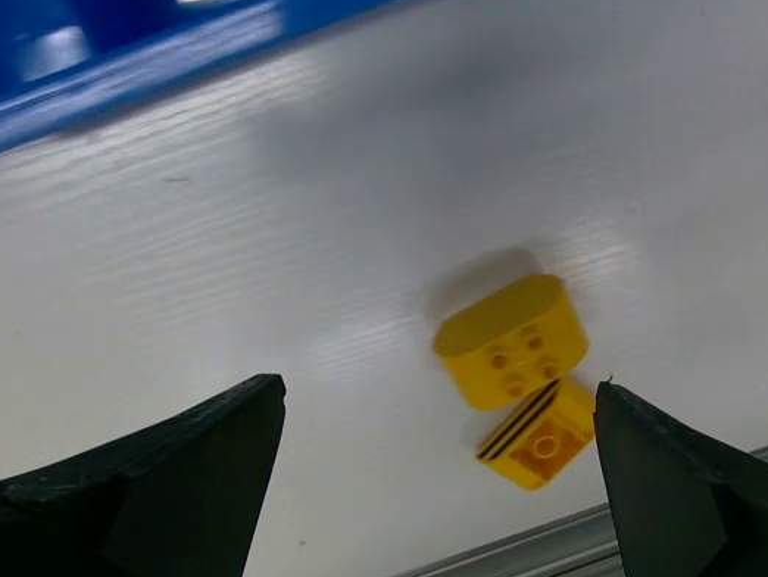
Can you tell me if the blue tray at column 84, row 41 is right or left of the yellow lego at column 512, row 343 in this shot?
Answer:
Left.
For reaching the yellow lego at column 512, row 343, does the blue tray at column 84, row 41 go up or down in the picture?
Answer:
Down.
